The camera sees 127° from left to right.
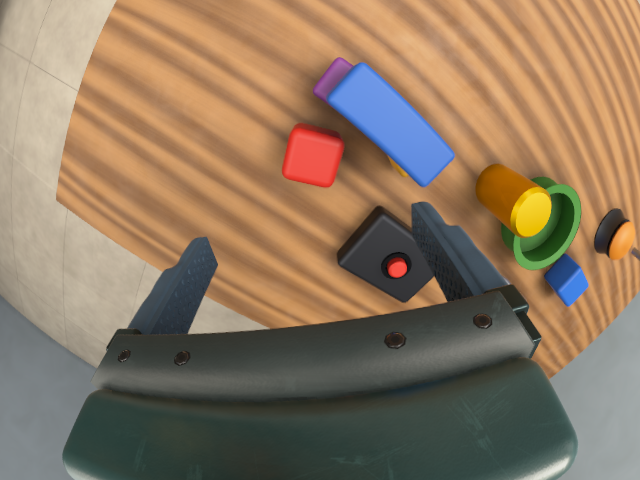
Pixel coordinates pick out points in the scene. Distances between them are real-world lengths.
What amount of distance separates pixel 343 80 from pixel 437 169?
122 millimetres

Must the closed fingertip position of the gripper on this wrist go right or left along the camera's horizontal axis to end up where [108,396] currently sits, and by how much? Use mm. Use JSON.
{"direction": "left", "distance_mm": 46}

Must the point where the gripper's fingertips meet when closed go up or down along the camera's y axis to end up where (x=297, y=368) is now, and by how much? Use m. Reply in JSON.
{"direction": "down", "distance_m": 0.029}

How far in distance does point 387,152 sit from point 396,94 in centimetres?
5.5

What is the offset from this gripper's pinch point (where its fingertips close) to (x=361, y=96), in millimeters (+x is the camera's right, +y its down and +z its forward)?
(42, -121, 73)

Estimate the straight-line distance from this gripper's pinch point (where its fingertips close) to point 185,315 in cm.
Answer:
7.4

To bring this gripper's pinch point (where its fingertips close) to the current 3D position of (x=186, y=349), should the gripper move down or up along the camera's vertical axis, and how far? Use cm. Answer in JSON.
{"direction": "down", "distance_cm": 3.0}

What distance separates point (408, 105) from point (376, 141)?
0.147 feet

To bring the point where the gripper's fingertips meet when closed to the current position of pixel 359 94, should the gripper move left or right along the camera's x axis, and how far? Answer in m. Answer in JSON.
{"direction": "right", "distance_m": 0.040}

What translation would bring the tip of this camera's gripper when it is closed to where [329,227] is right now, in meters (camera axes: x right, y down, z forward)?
(0.019, -0.015, 0.250)

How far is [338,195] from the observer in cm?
37.9

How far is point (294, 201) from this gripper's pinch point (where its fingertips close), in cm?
23.7

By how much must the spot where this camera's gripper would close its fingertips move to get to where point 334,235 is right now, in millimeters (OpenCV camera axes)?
(27, -4, 257)

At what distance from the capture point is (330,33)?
0.900ft

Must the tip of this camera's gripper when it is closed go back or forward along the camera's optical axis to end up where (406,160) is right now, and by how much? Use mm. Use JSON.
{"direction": "forward", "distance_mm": 102}

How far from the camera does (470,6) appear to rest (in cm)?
24.4

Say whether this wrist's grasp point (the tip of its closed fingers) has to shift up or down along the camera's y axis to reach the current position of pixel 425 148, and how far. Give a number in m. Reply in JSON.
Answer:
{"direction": "up", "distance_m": 0.083}

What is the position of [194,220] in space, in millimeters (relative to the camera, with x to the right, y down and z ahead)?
(-183, -28, 393)

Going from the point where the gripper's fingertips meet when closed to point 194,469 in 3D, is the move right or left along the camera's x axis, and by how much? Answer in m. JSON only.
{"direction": "left", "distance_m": 0.016}

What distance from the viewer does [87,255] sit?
1348mm
